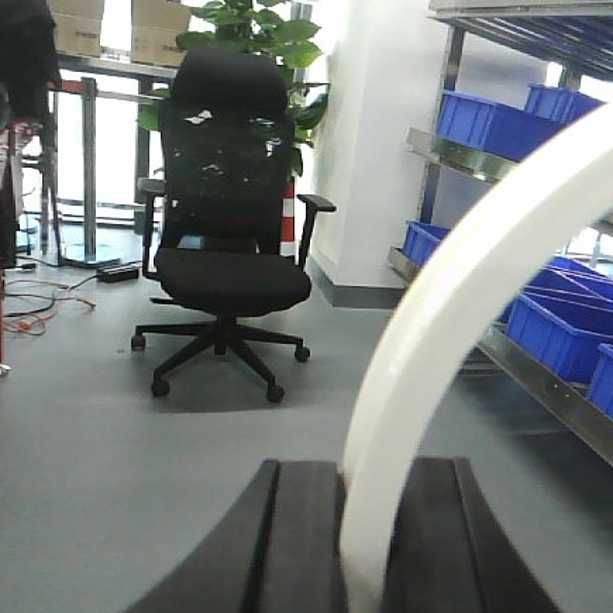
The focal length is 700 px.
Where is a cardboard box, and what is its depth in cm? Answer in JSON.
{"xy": [157, 48], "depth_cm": 308.9}
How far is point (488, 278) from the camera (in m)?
0.079
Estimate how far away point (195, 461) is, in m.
1.930
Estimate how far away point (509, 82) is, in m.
2.975
